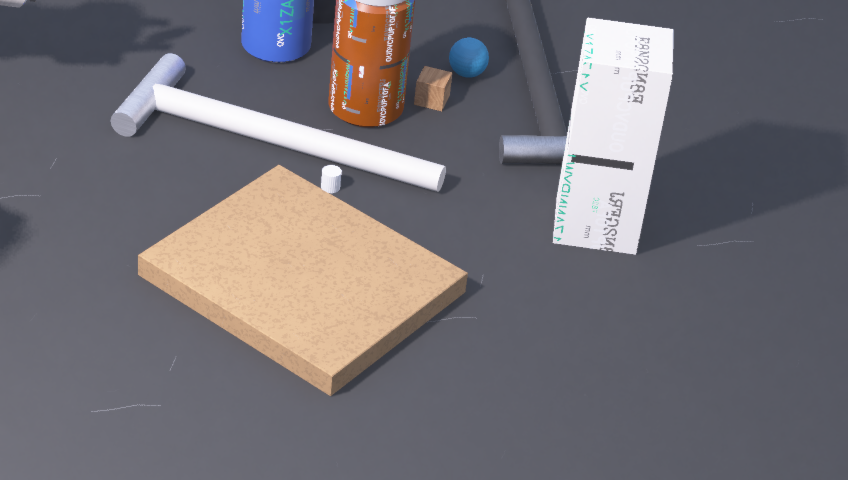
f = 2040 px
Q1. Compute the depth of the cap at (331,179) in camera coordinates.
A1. approximately 1.87m

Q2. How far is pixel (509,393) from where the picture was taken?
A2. approximately 1.70m

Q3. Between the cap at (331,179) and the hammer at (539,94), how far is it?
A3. approximately 0.25m

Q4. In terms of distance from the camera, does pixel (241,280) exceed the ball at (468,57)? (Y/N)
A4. N

